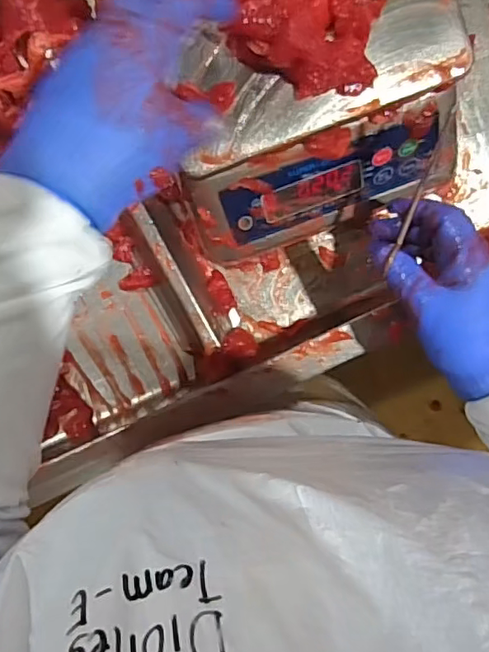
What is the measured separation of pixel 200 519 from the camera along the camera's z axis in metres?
0.22

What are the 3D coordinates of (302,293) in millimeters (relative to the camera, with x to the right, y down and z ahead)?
(55, -32, 544)

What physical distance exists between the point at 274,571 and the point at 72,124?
0.22 m

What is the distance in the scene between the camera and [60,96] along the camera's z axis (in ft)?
0.92

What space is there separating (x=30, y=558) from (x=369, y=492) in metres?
0.14

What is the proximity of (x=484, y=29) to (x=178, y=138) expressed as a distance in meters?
0.37

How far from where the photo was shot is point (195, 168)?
40.7cm

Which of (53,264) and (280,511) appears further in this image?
(53,264)

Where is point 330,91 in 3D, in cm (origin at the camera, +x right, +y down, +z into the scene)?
(6.1, -16.8, 39.9)

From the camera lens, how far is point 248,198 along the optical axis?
45.9 centimetres

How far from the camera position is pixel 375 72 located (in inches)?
15.63

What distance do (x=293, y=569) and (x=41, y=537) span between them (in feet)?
0.35

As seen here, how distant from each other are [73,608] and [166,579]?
0.03 meters

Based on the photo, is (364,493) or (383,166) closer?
(364,493)

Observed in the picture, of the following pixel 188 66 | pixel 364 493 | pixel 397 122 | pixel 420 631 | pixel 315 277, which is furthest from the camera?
pixel 315 277

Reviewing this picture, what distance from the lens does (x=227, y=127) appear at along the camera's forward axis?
40.0 cm

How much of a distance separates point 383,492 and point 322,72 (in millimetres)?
284

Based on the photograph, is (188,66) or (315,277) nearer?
(188,66)

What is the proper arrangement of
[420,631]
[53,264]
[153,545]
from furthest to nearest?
[53,264] → [153,545] → [420,631]

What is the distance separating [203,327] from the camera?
1.601 feet

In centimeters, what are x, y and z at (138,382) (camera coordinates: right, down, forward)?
(-10.4, 5.5, 54.7)

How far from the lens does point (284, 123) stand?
1.329 feet

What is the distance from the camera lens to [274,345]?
1.791 ft
